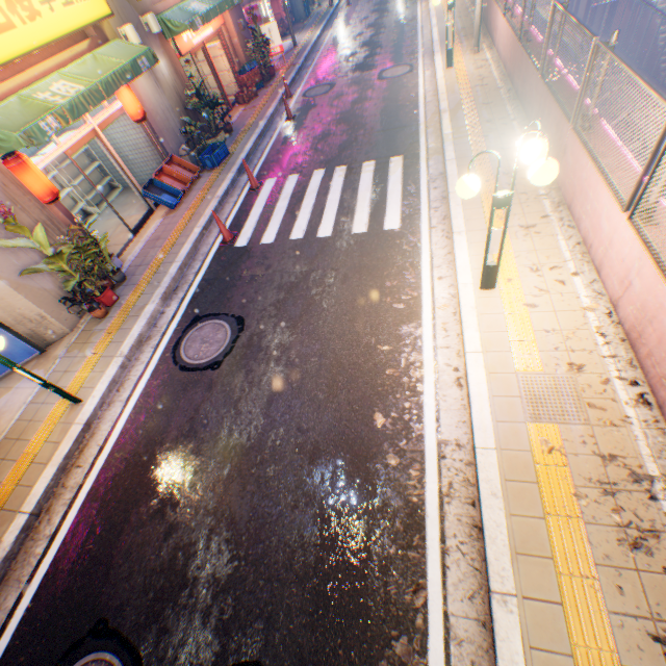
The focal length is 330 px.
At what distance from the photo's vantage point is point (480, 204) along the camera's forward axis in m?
6.71

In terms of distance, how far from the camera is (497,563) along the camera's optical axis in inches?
130

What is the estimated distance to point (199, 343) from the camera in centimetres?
653

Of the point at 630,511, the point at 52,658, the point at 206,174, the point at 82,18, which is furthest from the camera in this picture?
the point at 206,174

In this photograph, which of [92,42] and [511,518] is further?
[92,42]

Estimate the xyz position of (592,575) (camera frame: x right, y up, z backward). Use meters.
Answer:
(2.41, -2.25, -3.09)

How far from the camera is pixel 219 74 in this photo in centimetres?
1500

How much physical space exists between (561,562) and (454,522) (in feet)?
3.28

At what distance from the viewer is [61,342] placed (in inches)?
287

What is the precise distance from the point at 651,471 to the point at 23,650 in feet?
24.5

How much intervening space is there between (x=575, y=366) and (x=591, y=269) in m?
1.83

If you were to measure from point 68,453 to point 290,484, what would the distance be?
3886mm

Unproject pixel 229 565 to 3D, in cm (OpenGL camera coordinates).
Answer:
(-126, -283, -406)

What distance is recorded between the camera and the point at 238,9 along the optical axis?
14.6 m

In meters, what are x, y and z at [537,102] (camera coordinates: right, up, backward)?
(4.52, 5.10, -7.37)

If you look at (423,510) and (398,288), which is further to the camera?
(398,288)

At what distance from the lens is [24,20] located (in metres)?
6.79

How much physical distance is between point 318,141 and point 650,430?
1114 cm

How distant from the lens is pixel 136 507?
15.7 feet

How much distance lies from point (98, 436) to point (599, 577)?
277 inches

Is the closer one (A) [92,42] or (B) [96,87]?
(B) [96,87]

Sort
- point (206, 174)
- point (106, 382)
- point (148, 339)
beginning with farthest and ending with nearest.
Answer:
1. point (206, 174)
2. point (148, 339)
3. point (106, 382)

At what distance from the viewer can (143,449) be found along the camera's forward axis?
5371 mm
